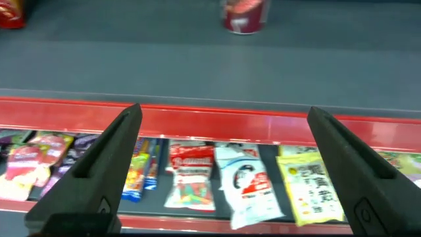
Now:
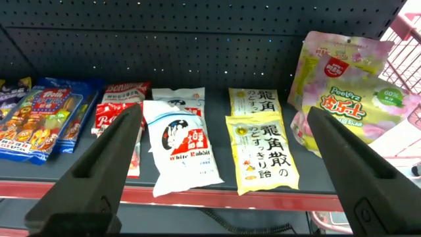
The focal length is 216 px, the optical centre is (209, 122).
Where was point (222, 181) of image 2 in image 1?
[284, 215]
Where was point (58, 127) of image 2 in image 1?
[142, 168]
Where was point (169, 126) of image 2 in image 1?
[238, 169]
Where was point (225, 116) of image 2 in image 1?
[276, 156]
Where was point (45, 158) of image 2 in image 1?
[139, 197]
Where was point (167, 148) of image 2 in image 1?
[237, 187]
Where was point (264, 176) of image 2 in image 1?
[316, 211]
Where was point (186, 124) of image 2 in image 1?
[253, 169]
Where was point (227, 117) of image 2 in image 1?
[277, 157]
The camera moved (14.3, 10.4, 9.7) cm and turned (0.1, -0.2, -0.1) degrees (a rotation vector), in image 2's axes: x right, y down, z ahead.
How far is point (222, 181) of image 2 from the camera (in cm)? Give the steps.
Same point in image 1: (284, 215)
Lens distortion: small
With the camera's turn undone = (284, 215) rotated by (-0.1, 0.2, 0.1) degrees = (285, 216)
Shift in x = 285 − 222 = 63 px
Pixels from centre = 285 − 209 = 76 px
Depth = (focal length × move right − pixels from centre × move ahead) / shift = (216 × 14.3 − 76 × 9.7) / 63 = (3088.8 − 737.2) / 63 = 2351.6 / 63 = 37.3 cm
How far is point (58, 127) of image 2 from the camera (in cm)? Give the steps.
Same point in image 1: (142, 168)
Lens distortion: small
With the camera's turn undone = (142, 168) rotated by (-0.1, 0.2, 0.1) degrees = (143, 168)
Shift in x = 143 − 58 = 85 px
Pixels from centre = 143 − 209 = -66 px
Depth = (focal length × move right − pixels from centre × move ahead) / shift = (216 × 14.3 − (-66) × 9.7) / 85 = (3088.8 − (-640.2)) / 85 = 3729 / 85 = 43.9 cm
